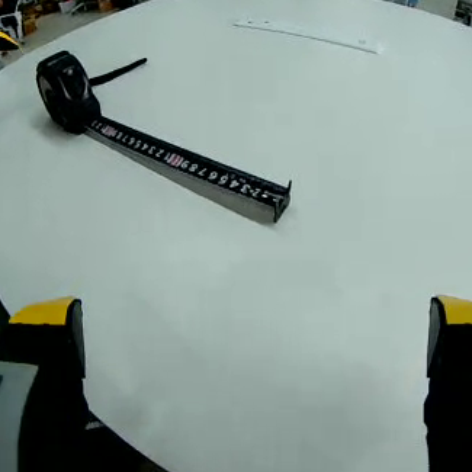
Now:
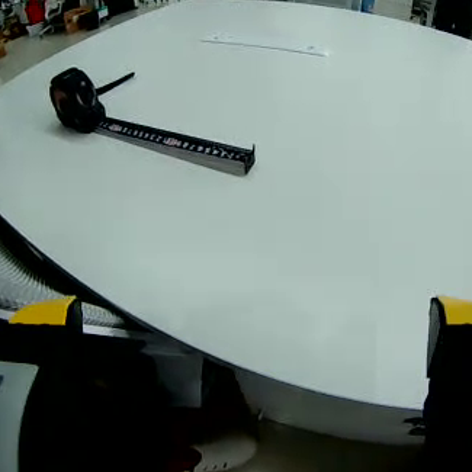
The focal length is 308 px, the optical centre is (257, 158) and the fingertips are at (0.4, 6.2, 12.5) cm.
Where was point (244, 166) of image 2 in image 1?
[274, 211]
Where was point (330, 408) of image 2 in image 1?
out of view
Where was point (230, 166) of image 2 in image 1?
[253, 208]
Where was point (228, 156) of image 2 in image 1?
[252, 192]
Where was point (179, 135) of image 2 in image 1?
[187, 153]
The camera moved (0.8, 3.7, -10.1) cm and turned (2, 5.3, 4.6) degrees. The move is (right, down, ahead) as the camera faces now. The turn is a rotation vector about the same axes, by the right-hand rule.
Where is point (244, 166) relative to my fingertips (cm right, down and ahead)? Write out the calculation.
Match in image 1: (274, 211)
Lens distortion: small
Corrected for the turn = (274, 211) rotated by (-2, -5.3, -4.6) degrees = (250, 222)
Disparity in y = 222 - 166 = 56 px
Pixels from centre = 222 - 158 = 64 px
Depth = (focal length · move down - pixels from centre · move ahead) / disparity = (308 · 3.7 - 64 · (-10.1)) / 56 = (1139.6 - (-646.4)) / 56 = 1786 / 56 = 31.9 cm
Right of the camera = (x - centre x) · depth / focal length = (244 - 257) · 31.9 / 308 = -1.3 cm
Down from the camera = (y - centre y) · depth / focal length = (166 - 158) · 31.9 / 308 = 0.8 cm
Offset = (right, down, depth) - fingertips = (-1.3, 0.8, 31.9) - (0.4, 6.2, 12.5) = (-1.7, -5.4, 19.4) cm
Between the fingers? no
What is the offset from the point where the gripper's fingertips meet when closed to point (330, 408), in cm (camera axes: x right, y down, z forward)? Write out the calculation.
Match in image 1: out of view, so can't triangulate
Depth ≈ 15.9 cm
Right of the camera ≈ 5.2 cm
Down from the camera ≈ 17.6 cm
Offset = (right, down, depth) - fingertips = (5.2, 17.6, 15.9) - (0.4, 6.2, 12.5) = (4.8, 11.4, 3.4) cm
Between the fingers? no
